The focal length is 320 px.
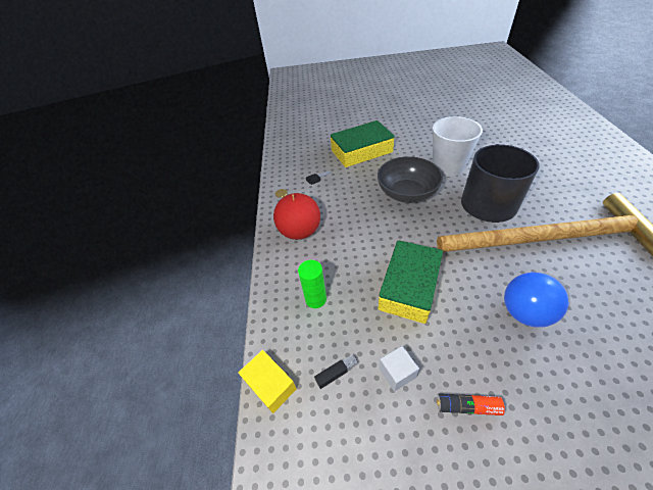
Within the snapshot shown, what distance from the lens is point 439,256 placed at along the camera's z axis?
0.45 m

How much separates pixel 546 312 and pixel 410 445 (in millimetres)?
211

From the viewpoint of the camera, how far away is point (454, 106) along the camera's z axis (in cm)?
79.2

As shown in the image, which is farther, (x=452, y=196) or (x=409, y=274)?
(x=452, y=196)

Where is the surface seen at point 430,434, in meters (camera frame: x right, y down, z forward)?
(0.110, 0.200, 0.344)

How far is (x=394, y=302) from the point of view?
0.41m

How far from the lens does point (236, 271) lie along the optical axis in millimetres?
1307

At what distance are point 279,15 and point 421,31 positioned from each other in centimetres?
43.6

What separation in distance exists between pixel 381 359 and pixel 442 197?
1.105 ft

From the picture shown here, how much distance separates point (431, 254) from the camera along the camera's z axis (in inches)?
17.76

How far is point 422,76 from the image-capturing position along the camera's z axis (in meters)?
0.92

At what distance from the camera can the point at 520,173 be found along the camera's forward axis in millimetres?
532

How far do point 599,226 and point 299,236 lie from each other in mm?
448

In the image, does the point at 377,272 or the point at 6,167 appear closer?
the point at 377,272

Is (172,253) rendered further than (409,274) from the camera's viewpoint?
Yes

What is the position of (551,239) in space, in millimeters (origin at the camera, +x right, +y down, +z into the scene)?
(338, -8, 488)

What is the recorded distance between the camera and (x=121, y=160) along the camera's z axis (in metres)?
1.93

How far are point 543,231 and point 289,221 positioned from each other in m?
0.38

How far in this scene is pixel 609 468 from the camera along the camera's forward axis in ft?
1.03

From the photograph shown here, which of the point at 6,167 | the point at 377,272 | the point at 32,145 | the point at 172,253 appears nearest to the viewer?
the point at 377,272

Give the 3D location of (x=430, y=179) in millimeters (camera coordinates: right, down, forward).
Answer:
(190, -121, 596)

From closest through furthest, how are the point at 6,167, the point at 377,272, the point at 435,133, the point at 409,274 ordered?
the point at 409,274 → the point at 377,272 → the point at 435,133 → the point at 6,167

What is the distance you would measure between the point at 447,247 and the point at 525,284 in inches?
4.82
